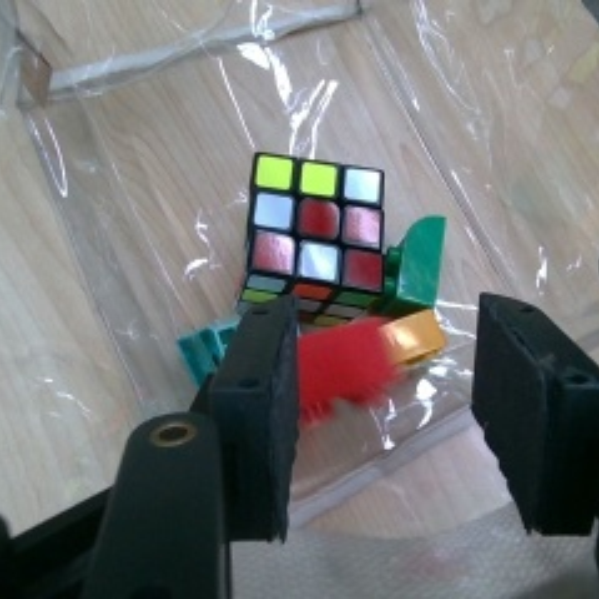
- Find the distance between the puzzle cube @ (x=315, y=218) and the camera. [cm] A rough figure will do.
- 22 centimetres
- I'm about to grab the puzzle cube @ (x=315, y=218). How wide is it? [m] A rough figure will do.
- 0.05 metres
